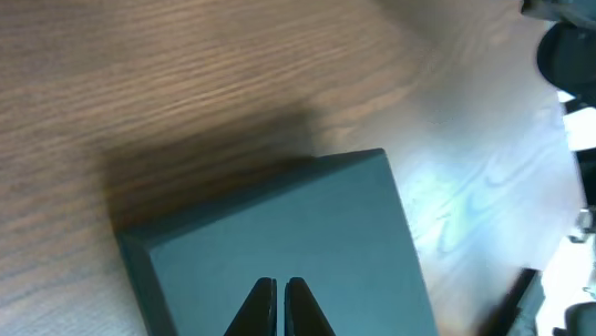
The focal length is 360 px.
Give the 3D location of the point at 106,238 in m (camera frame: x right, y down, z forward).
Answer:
(-0.134, 0.050, 0.243)

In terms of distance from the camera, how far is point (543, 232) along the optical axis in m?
0.719

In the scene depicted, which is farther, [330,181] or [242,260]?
[330,181]

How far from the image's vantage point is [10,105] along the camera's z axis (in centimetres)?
21.4

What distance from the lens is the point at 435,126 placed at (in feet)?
1.658

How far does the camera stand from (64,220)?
0.229 m

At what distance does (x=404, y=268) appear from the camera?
305mm

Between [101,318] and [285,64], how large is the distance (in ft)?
0.862

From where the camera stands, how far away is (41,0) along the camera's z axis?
0.227m

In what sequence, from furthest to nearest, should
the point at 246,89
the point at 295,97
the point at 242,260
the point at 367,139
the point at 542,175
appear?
the point at 542,175, the point at 367,139, the point at 295,97, the point at 246,89, the point at 242,260

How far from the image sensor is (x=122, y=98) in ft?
0.837

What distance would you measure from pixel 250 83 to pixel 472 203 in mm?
404

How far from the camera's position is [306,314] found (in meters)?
0.072

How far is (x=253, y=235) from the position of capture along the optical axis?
0.218m

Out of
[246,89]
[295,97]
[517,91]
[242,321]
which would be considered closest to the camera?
[242,321]

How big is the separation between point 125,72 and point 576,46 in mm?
317

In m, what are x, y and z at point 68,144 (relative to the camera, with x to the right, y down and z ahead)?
(-0.154, -0.016, 0.232)

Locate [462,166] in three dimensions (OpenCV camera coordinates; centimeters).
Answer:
(24.2, -0.2, 54.3)

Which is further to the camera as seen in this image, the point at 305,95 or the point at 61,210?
the point at 305,95

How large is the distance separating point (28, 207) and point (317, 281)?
19.3 centimetres

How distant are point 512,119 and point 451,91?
20.2 cm

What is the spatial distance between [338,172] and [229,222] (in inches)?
3.71

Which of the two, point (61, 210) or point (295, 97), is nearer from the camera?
point (61, 210)
